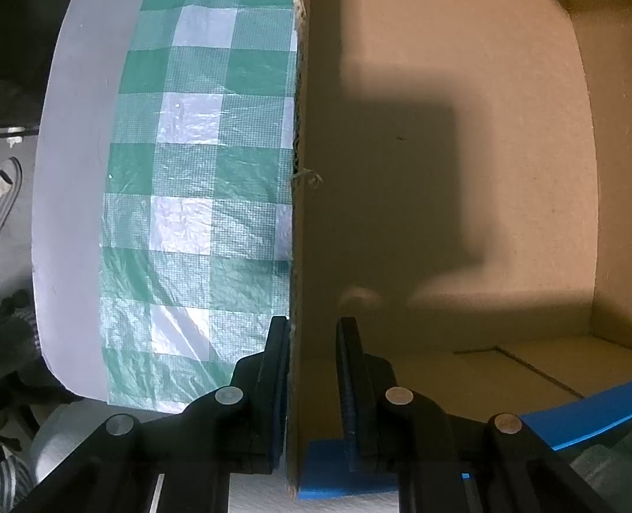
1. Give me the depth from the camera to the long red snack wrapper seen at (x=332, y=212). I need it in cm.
long red snack wrapper not visible
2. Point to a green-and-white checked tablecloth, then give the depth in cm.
(x=207, y=120), 17.4 centimetres
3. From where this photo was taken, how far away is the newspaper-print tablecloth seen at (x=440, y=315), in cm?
not in the image
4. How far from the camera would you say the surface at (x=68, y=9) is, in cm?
15.9
